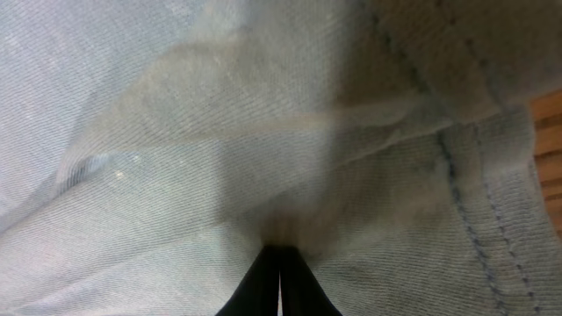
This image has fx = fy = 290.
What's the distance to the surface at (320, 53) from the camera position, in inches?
2.6 in.
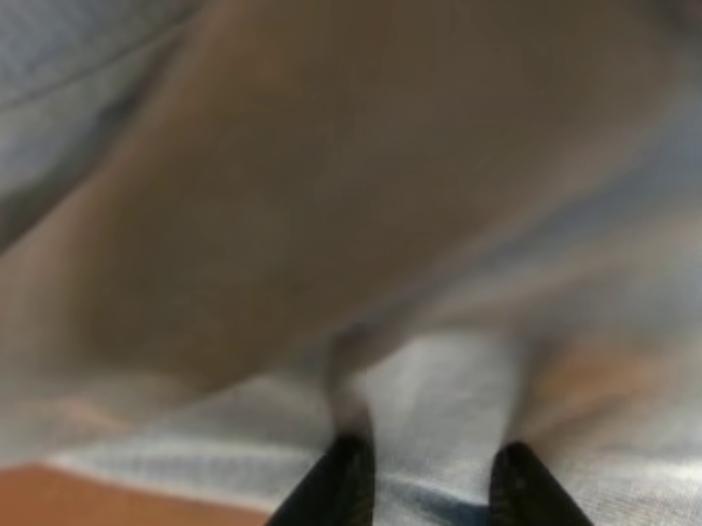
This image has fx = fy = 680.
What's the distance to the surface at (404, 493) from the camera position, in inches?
4.2 in.
